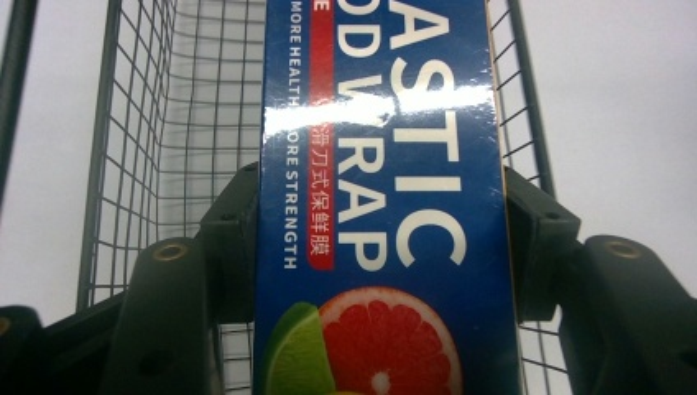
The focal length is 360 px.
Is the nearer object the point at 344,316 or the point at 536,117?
the point at 344,316

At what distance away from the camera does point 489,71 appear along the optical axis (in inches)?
2.78

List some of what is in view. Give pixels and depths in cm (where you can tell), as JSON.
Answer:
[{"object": "box", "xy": [382, 204], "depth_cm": 6.4}, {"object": "basket mesh", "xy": [165, 124]}]

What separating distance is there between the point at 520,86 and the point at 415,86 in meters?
0.190

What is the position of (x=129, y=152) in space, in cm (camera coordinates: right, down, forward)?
(-11.3, -2.3, 18.2)

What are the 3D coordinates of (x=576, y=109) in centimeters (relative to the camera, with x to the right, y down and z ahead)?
(14.7, -5.7, 22.9)

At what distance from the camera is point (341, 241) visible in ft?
0.203

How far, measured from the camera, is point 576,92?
0.759ft

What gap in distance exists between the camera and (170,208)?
0.179 m

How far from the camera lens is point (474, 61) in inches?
2.79

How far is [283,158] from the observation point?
6.5 cm

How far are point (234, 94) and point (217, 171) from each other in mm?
45

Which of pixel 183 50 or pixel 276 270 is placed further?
pixel 183 50

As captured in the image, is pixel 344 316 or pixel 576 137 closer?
pixel 344 316

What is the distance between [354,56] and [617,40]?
270 mm

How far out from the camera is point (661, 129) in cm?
23.7

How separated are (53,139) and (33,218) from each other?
0.132 feet

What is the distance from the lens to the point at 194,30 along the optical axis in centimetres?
19.9
